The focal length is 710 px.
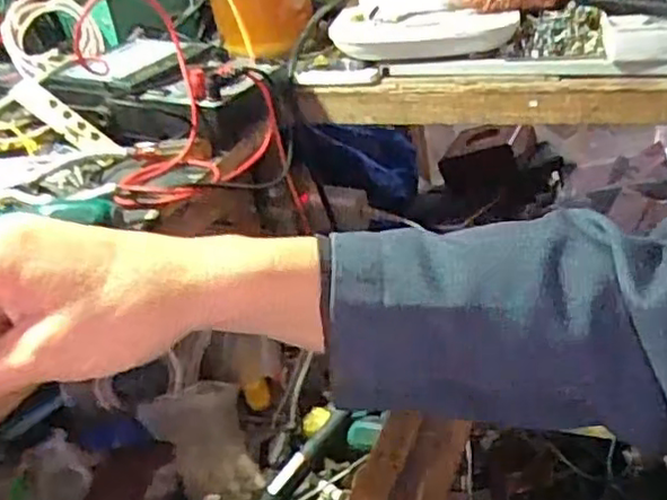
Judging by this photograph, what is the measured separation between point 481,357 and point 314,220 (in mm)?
373

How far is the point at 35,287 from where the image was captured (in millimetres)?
304

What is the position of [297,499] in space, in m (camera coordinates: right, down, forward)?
(-0.022, 0.167, 0.496)

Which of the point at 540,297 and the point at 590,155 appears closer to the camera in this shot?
the point at 540,297

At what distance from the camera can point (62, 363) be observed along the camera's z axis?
0.307 metres

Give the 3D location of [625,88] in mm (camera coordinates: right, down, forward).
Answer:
(226, -125, 523)

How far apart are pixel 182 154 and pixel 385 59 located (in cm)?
19.2

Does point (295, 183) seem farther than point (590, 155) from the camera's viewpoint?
No

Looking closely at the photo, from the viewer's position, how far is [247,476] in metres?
0.501

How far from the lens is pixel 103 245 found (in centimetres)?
31.8

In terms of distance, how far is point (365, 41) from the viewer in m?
0.623

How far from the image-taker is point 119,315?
0.308 m

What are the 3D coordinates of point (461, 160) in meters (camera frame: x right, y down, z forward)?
(0.183, -0.127, 0.991)

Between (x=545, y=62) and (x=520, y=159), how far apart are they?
0.439 meters

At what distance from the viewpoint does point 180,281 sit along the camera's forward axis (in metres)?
0.315

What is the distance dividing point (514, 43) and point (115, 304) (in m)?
0.423

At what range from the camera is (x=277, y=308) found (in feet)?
1.097

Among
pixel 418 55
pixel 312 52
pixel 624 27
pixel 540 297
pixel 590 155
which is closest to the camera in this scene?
pixel 540 297

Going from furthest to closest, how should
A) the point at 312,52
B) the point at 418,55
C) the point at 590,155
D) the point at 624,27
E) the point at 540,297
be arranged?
the point at 590,155 > the point at 312,52 > the point at 418,55 > the point at 624,27 > the point at 540,297

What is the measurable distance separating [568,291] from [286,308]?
0.135 m

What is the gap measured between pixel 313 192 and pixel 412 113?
5.52 inches

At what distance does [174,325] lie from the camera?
0.323 meters

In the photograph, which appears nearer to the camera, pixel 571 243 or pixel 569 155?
pixel 571 243
